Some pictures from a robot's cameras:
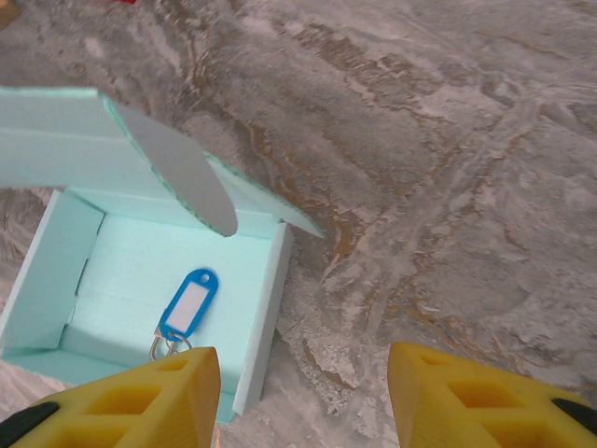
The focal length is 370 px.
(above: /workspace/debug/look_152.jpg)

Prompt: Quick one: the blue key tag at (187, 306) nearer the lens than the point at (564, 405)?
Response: nope

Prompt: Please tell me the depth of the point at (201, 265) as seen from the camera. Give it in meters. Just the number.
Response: 0.245

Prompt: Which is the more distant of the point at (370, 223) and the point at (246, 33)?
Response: point at (246, 33)

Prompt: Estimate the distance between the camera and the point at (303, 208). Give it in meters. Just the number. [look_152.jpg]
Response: 0.248

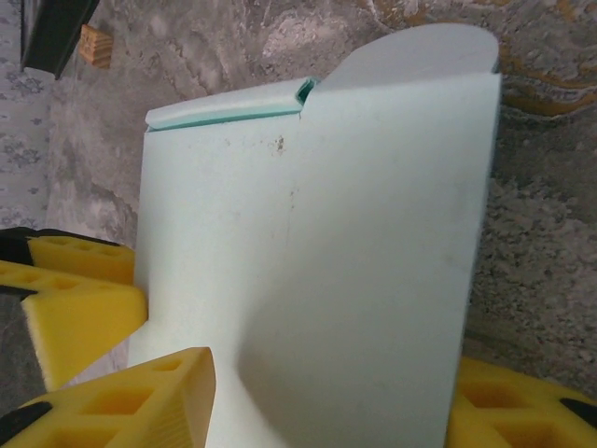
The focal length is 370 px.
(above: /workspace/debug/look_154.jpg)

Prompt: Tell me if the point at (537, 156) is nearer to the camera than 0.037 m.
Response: nope

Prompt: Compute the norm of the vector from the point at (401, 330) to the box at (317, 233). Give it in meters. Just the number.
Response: 0.025

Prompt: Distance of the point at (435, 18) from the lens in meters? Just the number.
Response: 0.102

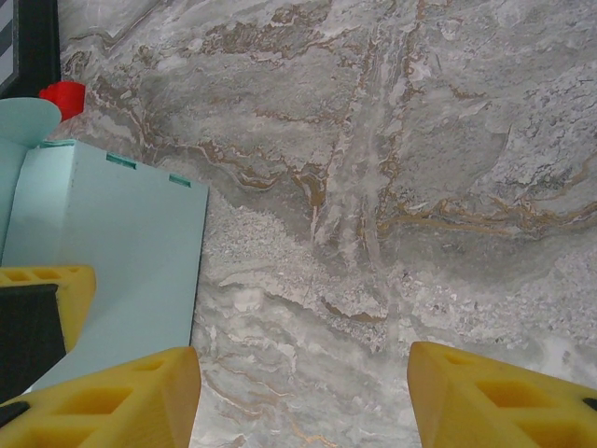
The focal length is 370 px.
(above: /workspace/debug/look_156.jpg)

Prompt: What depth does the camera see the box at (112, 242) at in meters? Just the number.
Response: 0.209

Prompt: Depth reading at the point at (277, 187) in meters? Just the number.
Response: 0.248

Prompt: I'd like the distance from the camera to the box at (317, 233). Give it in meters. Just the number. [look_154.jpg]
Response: 0.076

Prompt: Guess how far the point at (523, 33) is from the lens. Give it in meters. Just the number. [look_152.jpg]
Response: 0.262

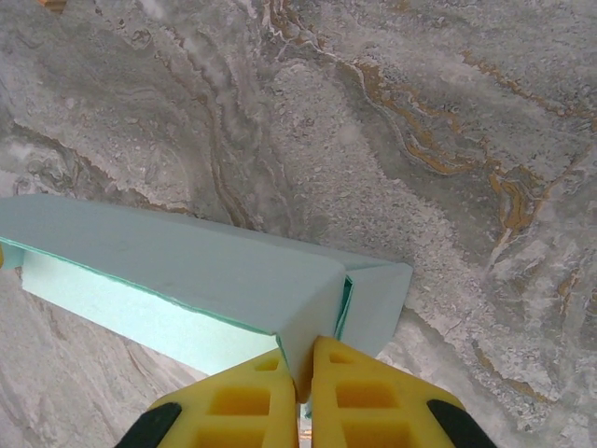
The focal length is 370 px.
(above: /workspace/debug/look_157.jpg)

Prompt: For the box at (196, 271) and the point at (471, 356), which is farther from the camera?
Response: point at (471, 356)

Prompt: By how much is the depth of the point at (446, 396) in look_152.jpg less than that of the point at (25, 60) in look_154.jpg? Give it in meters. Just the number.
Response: 0.418

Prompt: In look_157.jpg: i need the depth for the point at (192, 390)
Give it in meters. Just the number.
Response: 0.069

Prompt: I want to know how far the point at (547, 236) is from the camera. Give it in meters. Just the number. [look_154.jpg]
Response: 0.082

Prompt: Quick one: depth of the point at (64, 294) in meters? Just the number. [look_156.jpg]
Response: 0.156

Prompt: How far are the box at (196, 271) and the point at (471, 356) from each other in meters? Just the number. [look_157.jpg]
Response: 0.144

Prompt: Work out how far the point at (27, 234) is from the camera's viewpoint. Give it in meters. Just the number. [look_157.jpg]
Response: 0.131

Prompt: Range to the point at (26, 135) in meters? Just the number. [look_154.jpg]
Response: 0.576

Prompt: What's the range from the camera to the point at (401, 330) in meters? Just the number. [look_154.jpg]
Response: 0.062

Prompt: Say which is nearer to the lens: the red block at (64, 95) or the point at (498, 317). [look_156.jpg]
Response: point at (498, 317)

